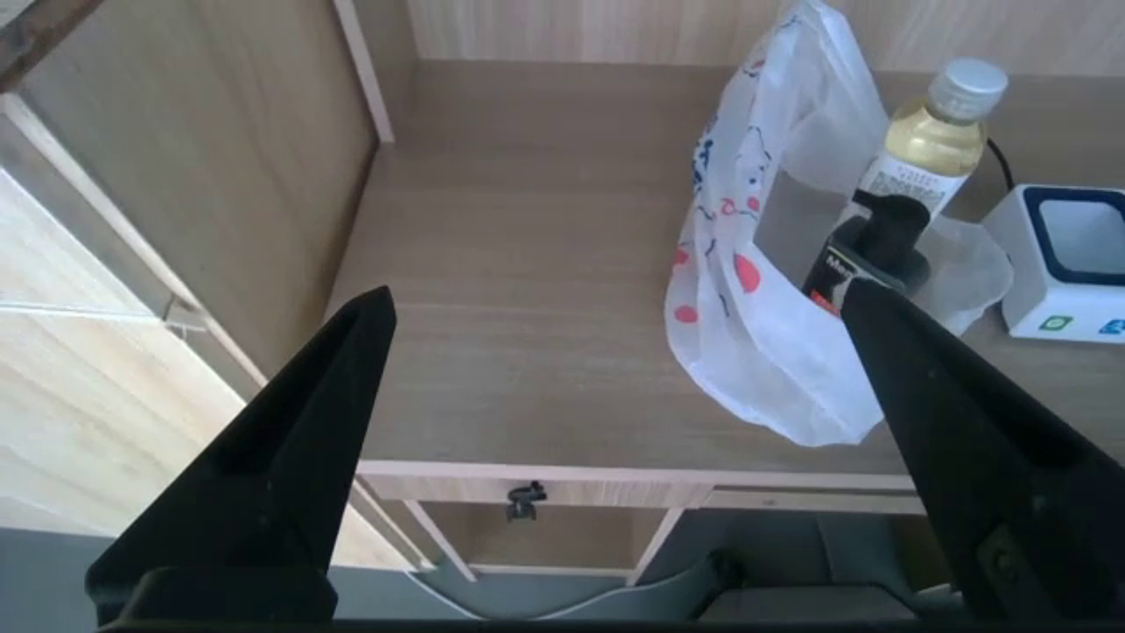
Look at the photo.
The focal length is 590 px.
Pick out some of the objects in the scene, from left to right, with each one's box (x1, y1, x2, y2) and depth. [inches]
1. white plastic bag: [664, 0, 1012, 447]; 20.6 in
2. black bottle: [802, 190, 930, 315]; 14.4 in
3. clear plastic bottle: [860, 58, 1007, 218]; 14.9 in
4. white box: [981, 185, 1125, 343]; 17.2 in

